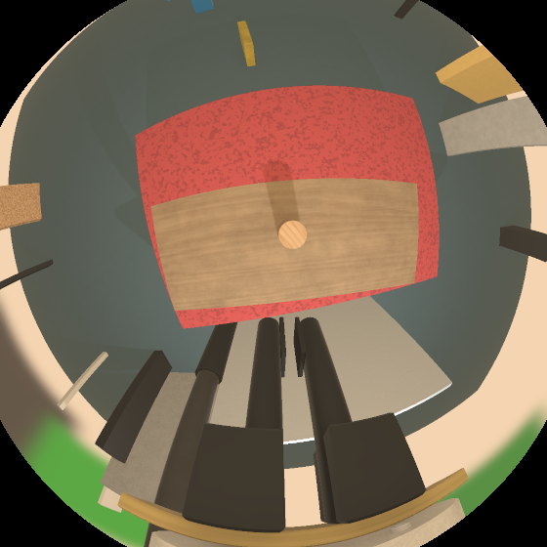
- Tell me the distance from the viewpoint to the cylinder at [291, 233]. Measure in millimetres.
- I'd estimate 341mm.
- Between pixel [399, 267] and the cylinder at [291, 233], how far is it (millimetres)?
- Best guess: 323mm.
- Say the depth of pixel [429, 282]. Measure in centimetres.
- I'd estimate 124.9cm.
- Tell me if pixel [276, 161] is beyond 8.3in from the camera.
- yes
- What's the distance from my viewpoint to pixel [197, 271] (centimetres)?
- Depth: 43.8cm.
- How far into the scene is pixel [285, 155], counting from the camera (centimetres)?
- Maybe 36.1cm.
